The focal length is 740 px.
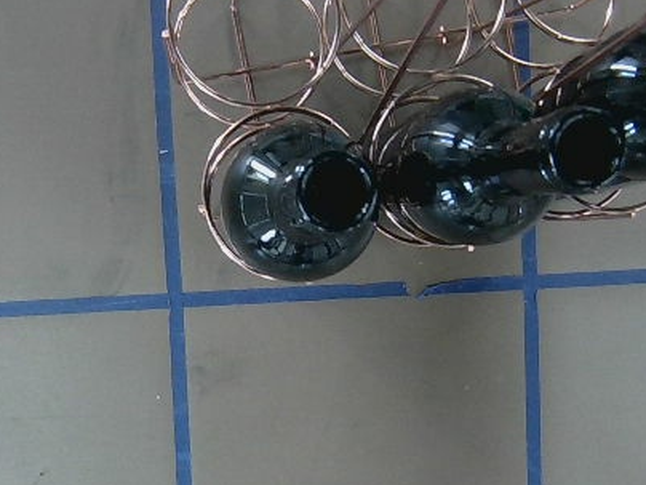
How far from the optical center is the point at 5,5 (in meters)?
0.465

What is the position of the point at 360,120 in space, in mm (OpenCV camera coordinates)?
(24, -79, 491)

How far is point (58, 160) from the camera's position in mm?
469

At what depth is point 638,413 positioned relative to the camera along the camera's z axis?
515 millimetres

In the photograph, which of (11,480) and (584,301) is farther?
(584,301)

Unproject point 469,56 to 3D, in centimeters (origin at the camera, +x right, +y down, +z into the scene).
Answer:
(9.4, -11.9, 49.0)

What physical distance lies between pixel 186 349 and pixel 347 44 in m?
0.226

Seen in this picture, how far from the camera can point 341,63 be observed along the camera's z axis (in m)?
0.484

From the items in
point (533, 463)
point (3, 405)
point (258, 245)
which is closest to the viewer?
point (258, 245)

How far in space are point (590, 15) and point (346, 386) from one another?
29.5 centimetres

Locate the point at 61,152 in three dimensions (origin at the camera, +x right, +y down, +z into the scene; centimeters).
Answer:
(-16.8, -5.8, 46.9)

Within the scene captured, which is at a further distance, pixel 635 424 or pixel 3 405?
pixel 635 424

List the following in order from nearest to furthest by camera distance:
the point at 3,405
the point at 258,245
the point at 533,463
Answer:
the point at 258,245 < the point at 3,405 < the point at 533,463

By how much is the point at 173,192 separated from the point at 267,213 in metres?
0.185

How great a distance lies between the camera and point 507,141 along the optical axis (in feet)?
0.936

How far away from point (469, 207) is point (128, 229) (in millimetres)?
243

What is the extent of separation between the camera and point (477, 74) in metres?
0.501

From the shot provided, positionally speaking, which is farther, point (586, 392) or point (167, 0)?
point (586, 392)

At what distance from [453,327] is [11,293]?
0.955ft

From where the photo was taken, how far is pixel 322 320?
1.606ft

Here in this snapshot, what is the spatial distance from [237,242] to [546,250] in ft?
0.839

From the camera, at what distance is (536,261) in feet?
1.660

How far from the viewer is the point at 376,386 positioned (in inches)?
19.45
